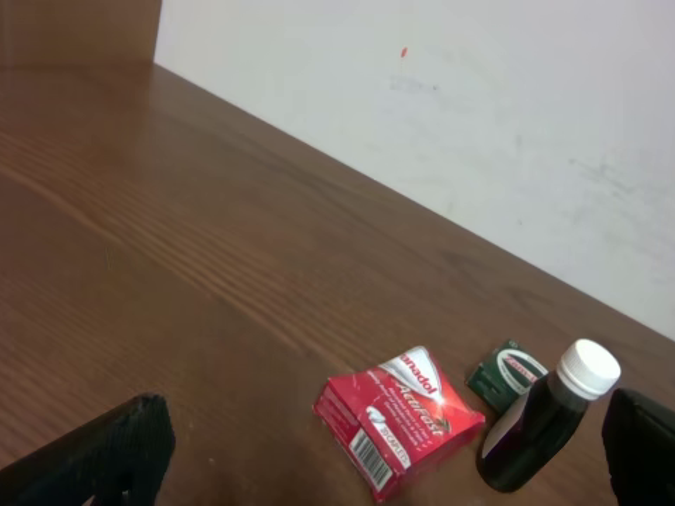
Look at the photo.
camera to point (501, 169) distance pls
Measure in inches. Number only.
22.3

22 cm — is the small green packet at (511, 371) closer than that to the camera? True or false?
false

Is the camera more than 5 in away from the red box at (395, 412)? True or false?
true

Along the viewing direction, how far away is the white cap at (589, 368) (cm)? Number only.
24.4

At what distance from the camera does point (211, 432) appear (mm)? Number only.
264

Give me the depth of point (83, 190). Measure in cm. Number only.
41.2

